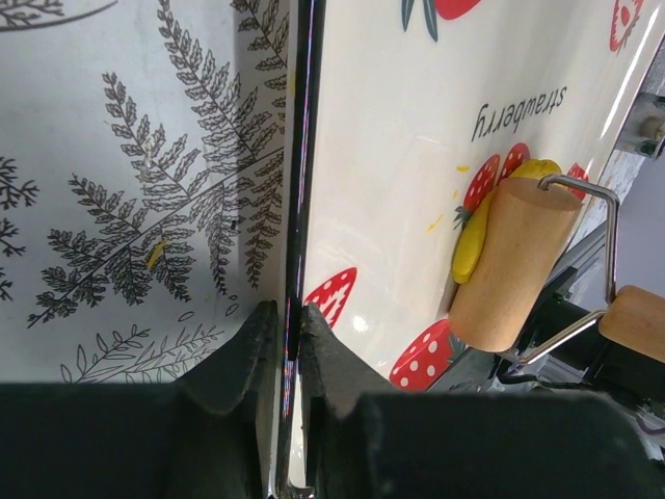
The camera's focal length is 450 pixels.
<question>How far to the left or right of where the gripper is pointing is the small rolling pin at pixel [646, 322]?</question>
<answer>Estimate: 7.4 in to the right.</answer>
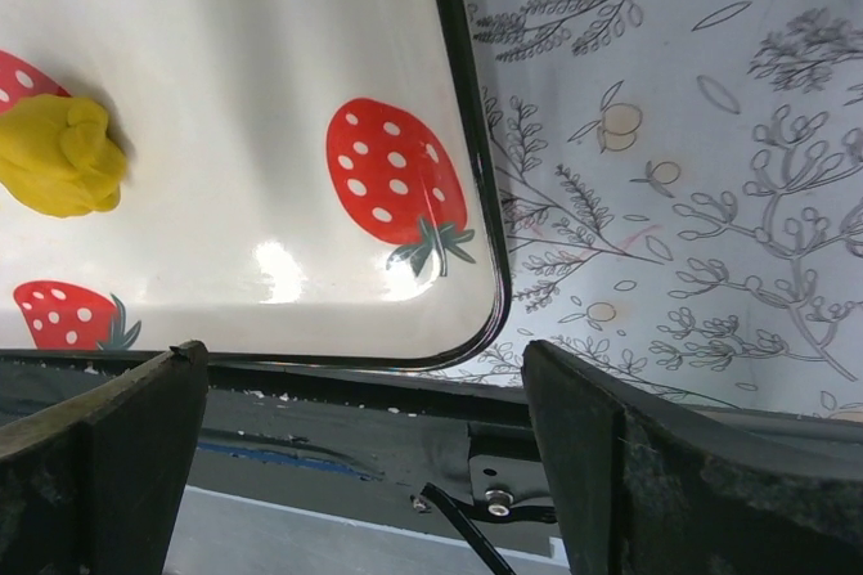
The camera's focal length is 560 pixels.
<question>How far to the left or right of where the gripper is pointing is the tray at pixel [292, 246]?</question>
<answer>Estimate: 1.1 in to the left.</answer>
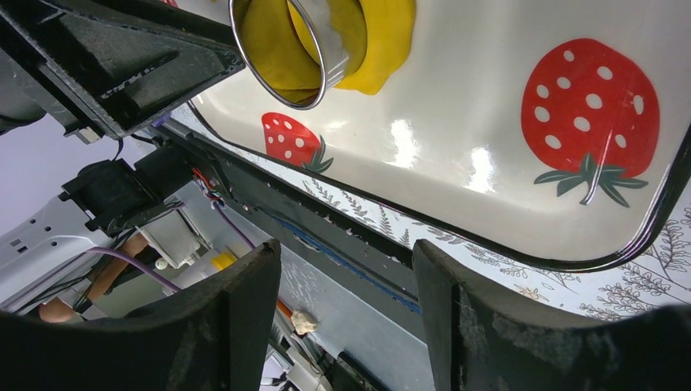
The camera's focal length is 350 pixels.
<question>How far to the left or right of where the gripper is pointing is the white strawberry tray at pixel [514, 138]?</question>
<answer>Estimate: 2.8 in to the right.</answer>
